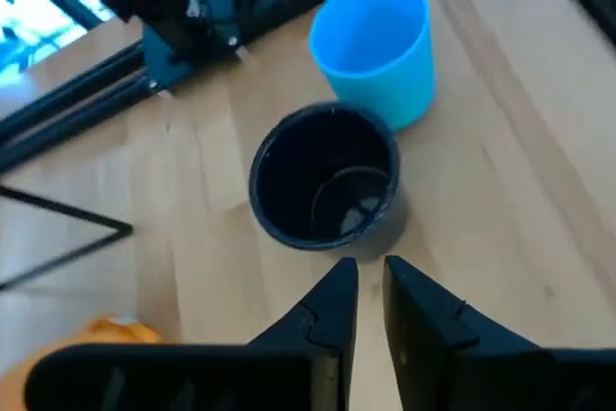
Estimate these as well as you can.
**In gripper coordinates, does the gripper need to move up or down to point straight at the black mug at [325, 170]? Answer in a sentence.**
Move down.

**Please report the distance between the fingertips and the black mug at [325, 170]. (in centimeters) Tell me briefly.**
About 21.6 cm from the black mug at [325, 170].

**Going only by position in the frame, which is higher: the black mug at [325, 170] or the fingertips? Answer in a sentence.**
The black mug at [325, 170] is higher in the frame.

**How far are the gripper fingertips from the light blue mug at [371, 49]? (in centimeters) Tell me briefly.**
roughly 23.3 cm

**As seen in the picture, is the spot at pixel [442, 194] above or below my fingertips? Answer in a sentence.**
The spot at pixel [442, 194] appears above the fingertips in the picture.

